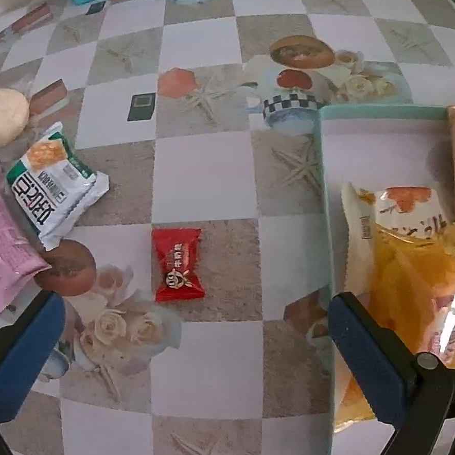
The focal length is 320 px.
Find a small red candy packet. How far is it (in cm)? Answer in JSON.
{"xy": [176, 263], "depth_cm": 16.8}
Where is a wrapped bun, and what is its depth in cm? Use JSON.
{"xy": [2, 118], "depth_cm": 21.6}
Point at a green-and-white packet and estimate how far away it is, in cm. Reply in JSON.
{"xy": [54, 186], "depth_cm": 18.8}
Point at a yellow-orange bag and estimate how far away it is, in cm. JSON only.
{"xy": [415, 274], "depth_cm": 10.5}
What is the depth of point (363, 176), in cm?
17.5
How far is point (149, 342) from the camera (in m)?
0.171
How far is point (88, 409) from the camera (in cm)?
16.1
